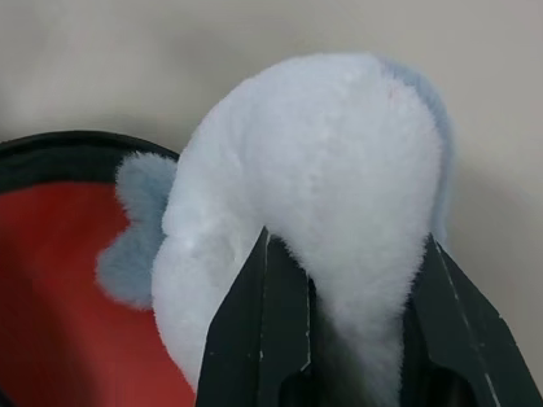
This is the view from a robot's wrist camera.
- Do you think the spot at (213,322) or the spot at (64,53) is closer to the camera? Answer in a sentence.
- Of the spot at (213,322) and the spot at (64,53), the camera is closer to the spot at (213,322).
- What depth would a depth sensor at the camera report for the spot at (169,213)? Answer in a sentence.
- Judging by eye, the spot at (169,213) is 0.108m from the camera.
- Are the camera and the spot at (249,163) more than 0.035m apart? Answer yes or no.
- Yes
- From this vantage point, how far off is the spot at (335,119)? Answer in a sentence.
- Relative to the camera, the spot at (335,119) sits at a depth of 0.067m.
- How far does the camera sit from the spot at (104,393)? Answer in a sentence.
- The spot at (104,393) lies at roughly 0.129m from the camera.
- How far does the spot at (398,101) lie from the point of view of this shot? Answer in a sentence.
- In camera coordinates, the spot at (398,101) has a depth of 0.069m.
